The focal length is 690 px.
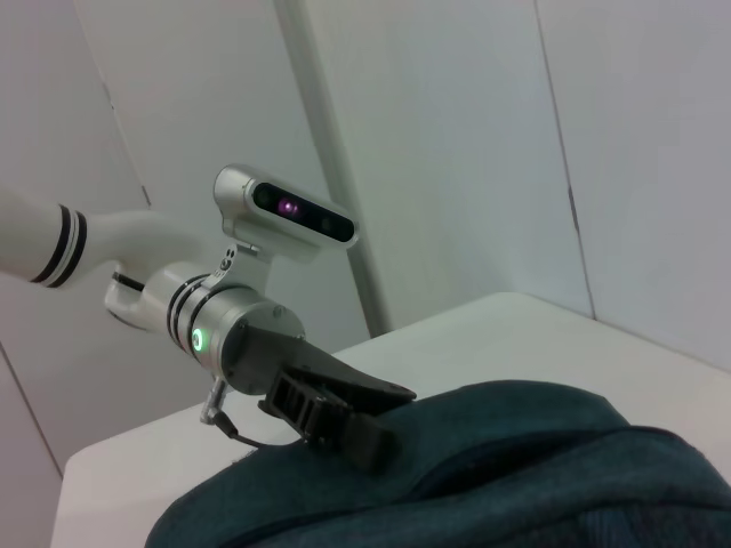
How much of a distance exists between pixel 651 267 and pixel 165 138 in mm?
940

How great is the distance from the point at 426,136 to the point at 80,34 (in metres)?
0.665

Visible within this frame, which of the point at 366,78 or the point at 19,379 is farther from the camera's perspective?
the point at 19,379

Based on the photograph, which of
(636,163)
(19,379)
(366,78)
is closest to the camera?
(636,163)

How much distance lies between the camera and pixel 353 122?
1.212 meters

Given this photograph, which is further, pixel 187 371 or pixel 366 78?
pixel 187 371

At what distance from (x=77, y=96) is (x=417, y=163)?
63.8cm

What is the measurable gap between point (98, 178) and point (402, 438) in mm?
1141

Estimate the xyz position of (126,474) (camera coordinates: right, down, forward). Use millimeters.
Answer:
(-246, 197, 695)

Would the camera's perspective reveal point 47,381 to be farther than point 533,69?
Yes

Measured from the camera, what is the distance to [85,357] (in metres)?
1.404

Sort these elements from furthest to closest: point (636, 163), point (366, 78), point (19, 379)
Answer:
point (19, 379), point (366, 78), point (636, 163)

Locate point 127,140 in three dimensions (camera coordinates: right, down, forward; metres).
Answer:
(-0.447, -0.246, 1.265)

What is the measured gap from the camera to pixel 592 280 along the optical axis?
2.374ft

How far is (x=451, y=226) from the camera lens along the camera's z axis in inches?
38.95

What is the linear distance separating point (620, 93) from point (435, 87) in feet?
1.102

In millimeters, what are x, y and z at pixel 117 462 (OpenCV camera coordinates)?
(-266, 194, 724)

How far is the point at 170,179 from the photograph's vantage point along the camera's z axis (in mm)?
1301

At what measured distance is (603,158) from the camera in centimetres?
64.0

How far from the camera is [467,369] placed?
717mm

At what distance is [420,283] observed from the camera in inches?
46.55

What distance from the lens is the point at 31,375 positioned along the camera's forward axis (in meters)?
1.390

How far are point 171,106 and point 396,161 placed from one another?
45.8cm
